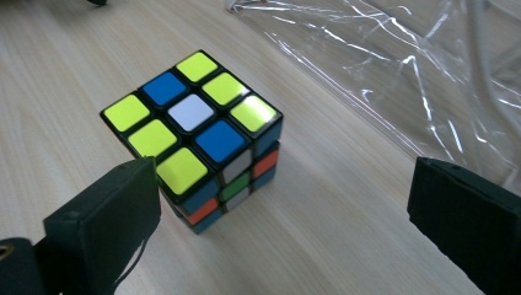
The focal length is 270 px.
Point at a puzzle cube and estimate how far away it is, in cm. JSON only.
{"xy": [194, 119], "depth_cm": 11.0}
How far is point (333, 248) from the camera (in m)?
0.140
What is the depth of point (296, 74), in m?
0.199
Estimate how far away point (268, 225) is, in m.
0.145
